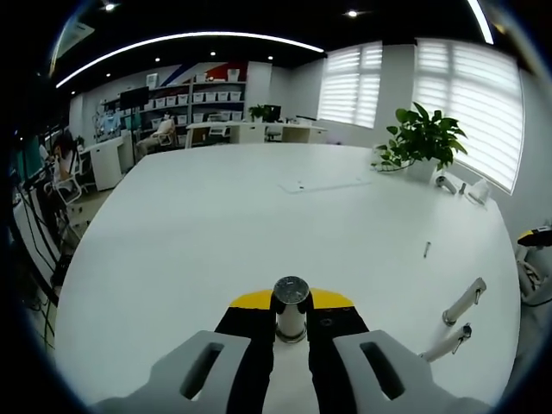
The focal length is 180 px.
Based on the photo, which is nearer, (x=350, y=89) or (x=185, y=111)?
(x=350, y=89)

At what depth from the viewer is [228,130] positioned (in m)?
4.041

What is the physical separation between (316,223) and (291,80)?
5.883 m

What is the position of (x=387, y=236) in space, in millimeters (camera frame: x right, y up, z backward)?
(172, -45, -281)

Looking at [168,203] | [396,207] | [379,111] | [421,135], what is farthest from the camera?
[379,111]

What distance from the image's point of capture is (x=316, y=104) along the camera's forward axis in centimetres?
386.2

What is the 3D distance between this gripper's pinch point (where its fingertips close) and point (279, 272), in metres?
0.088

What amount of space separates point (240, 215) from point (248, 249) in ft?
0.282

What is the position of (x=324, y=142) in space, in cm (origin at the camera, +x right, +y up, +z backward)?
(70.8, 131.6, -330.7)

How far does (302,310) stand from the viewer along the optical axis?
96 millimetres

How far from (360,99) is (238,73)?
11.299ft

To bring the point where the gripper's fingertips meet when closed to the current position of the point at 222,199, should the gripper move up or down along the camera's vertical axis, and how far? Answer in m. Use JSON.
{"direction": "up", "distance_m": 0.080}

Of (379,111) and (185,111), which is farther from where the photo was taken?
(185,111)

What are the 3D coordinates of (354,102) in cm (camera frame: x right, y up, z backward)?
(126.6, 206.1, -285.2)

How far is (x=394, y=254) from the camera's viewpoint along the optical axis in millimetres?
242

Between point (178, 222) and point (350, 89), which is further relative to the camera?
point (350, 89)

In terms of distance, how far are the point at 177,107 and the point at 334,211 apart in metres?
5.250

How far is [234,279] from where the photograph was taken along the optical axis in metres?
0.184

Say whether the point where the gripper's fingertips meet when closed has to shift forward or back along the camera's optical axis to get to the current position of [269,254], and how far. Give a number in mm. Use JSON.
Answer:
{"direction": "forward", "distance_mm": 111}

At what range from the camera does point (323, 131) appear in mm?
3139

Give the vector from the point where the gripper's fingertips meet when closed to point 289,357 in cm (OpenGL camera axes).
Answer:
(-0.2, -6.3, 0.0)

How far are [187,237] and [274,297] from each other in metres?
0.192

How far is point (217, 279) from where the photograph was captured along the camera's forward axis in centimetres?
18.0

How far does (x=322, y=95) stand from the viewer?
3.612m

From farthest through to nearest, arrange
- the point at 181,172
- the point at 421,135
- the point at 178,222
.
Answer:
1. the point at 421,135
2. the point at 181,172
3. the point at 178,222

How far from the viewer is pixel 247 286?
0.586 ft

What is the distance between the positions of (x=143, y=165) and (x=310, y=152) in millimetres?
729
